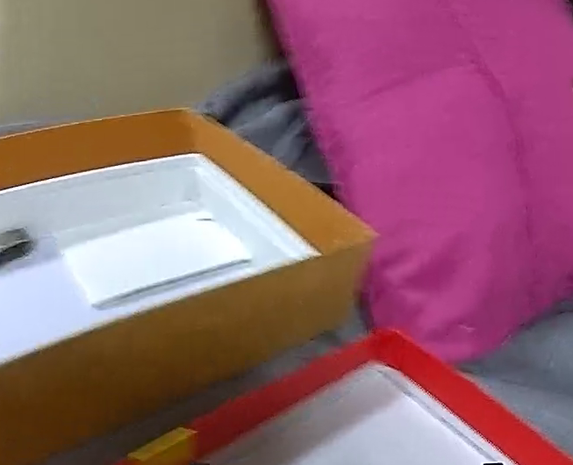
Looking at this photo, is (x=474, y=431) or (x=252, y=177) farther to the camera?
(x=252, y=177)

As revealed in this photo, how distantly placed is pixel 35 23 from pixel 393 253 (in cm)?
30.7

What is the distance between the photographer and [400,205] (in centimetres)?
30.7

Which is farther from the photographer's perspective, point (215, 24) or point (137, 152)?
point (215, 24)

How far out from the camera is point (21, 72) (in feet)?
1.140

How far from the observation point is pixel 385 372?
0.266 metres

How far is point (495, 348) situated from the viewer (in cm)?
31.0

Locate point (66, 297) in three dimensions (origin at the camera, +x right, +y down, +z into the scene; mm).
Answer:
(-119, 31, 271)

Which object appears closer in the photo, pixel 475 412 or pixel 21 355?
pixel 21 355

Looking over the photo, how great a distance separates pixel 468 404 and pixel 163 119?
0.914 feet

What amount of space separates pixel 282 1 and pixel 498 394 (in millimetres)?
313

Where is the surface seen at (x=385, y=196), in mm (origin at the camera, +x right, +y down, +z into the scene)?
(57, -22, 312)

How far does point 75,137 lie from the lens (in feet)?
1.112

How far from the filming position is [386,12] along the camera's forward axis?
35.1cm

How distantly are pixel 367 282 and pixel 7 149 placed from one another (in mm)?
240

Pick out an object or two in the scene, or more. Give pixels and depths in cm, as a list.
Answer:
- red tray (528, 438): 21.5 cm

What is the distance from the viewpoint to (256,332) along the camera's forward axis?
24.6cm

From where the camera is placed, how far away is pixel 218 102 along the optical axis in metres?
0.427
